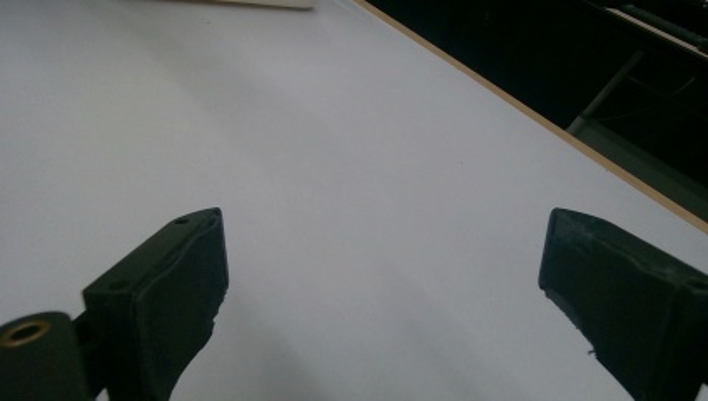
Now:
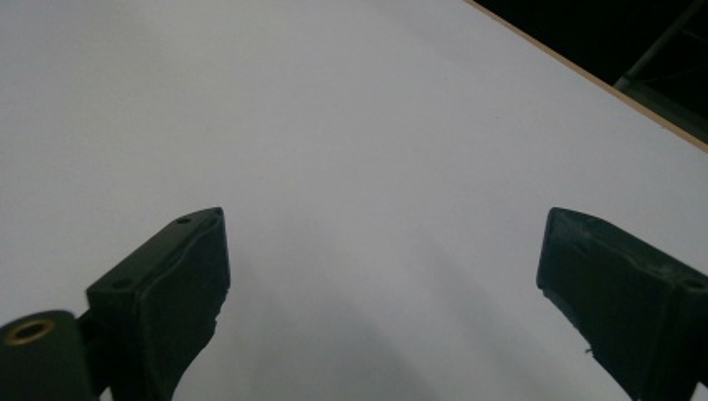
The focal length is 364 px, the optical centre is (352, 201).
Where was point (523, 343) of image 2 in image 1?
[482, 371]
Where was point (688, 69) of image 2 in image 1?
[634, 110]
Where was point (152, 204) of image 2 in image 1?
hidden
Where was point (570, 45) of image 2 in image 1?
[531, 85]
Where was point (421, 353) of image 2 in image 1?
[393, 382]
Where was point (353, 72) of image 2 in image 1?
[331, 121]
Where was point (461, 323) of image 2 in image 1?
[428, 354]
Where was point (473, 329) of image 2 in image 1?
[438, 359]
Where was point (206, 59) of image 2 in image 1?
[197, 109]
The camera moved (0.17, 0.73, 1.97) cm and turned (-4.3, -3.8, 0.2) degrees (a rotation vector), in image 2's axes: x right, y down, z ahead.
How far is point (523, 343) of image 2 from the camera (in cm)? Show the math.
Match in image 1: (482, 371)
Lens distortion: small
Corrected for the turn = (482, 371) rotated by (4.3, 3.8, -0.2) degrees = (506, 342)
Disparity in x = 506 − 523 = -17 px
Pixels from centre = 506 − 352 = 154 px
Depth = (focal length × move right − pixels from centre × move ahead) ÷ disparity = (364 × 0.17 − 154 × 1.97) ÷ (-17) = (61.88 − 303.38) ÷ (-17) = -241.5 ÷ (-17) = 14.2 cm
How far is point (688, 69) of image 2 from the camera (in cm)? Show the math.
Match in image 1: (634, 110)
Lens distortion: small
Corrected for the turn = (634, 110) rotated by (4.3, 3.8, -0.2) degrees = (682, 73)
Disparity in x = 682 − 688 = -6 px, too small to triangulate
Depth ≈ 126.7 cm
